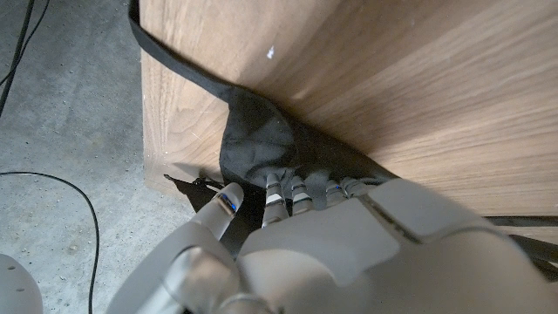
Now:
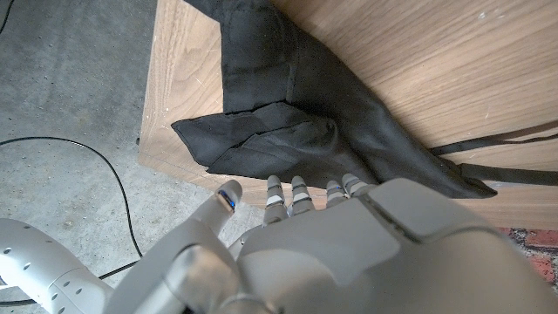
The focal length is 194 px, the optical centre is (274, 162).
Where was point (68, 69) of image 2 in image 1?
[85, 94]
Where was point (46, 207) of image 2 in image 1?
[53, 231]
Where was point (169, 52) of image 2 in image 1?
[161, 109]
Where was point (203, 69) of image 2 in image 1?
[198, 126]
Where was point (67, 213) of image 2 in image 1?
[72, 237]
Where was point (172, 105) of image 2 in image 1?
[170, 150]
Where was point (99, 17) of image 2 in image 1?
[118, 44]
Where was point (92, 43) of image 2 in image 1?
[110, 68]
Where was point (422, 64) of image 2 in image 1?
[473, 150]
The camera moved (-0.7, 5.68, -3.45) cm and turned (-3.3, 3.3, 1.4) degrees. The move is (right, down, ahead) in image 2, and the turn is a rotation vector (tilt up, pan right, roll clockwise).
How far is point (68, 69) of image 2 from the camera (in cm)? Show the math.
Same point in image 1: (85, 94)
Lens distortion: small, but non-square pixels can throw off triangulation
Depth ≈ 74.9 cm
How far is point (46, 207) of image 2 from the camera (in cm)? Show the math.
Same point in image 1: (53, 231)
Lens distortion: small, but non-square pixels can throw off triangulation
Depth ≈ 66.8 cm
